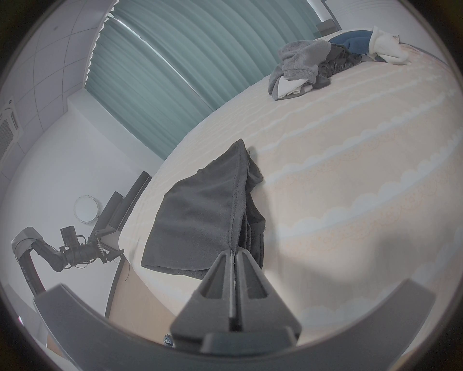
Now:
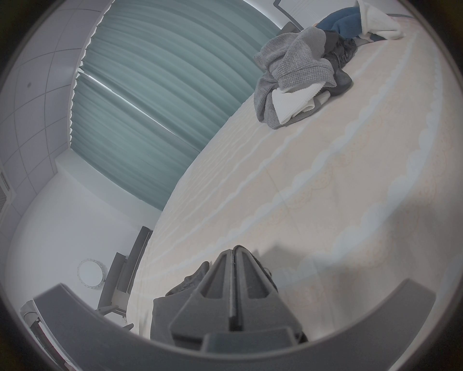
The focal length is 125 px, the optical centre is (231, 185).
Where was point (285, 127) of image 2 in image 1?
[281, 100]
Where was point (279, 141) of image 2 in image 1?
[274, 107]
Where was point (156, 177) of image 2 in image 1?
[166, 127]
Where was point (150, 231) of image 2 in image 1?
[150, 177]
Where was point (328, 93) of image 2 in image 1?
[311, 86]
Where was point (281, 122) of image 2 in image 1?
[278, 97]
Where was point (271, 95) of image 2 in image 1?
[279, 78]
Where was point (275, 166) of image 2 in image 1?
[266, 118]
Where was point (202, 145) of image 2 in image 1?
[217, 105]
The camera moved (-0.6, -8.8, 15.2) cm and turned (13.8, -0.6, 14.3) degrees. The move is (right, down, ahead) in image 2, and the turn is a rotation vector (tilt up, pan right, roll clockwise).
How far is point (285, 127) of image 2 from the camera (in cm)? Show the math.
In image 1: (281, 100)
Lens distortion: too large to triangulate
Depth by eye ~ 20.4 cm
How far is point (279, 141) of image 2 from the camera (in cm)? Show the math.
In image 1: (274, 107)
Lens distortion: too large to triangulate
Depth by eye ~ 19.6 cm
